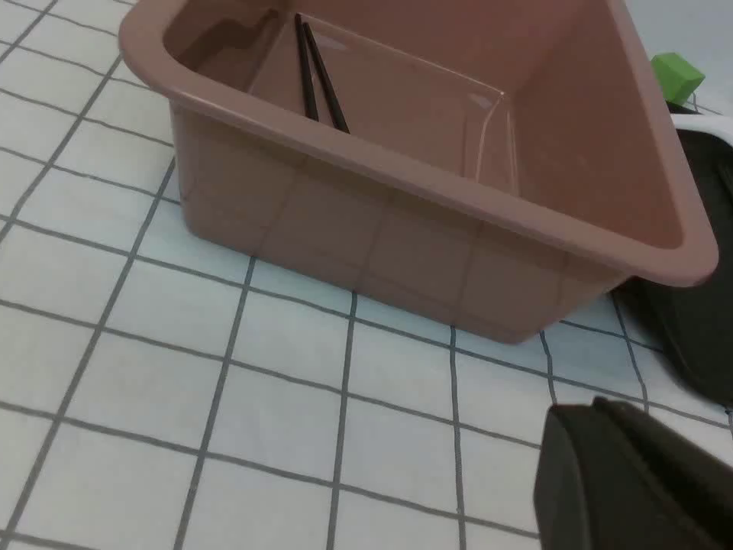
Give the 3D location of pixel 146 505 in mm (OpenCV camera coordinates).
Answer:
(-68, 71, 210)

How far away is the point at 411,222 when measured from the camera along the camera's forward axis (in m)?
0.26

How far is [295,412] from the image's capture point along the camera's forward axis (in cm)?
25.3

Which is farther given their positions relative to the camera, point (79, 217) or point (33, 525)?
point (79, 217)

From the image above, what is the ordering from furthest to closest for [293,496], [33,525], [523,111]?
[523,111] → [293,496] → [33,525]

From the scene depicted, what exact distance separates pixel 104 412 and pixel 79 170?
0.401 ft

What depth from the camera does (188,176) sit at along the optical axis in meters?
0.26

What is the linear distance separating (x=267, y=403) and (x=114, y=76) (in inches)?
8.02

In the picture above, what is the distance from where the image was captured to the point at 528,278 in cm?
27.1

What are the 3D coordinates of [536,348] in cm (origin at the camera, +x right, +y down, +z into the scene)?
(7.8, 3.4, 32.4)

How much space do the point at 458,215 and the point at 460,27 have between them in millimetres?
262

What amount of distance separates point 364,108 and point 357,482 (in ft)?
0.80

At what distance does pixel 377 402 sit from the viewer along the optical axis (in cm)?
27.0

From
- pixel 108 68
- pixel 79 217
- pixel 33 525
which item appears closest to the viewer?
pixel 33 525

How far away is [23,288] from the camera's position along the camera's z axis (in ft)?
0.81

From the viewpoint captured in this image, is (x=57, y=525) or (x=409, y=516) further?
(x=409, y=516)

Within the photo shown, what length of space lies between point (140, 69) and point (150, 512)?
0.14 metres

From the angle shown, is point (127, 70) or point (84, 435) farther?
point (127, 70)

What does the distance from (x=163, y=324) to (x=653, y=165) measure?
0.21 metres

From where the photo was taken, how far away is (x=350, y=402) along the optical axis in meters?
0.26

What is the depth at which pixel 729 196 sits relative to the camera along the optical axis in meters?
0.50

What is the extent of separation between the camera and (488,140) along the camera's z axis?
1.447 ft

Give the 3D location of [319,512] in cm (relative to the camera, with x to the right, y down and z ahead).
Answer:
(-1.6, 7.9, 22.9)
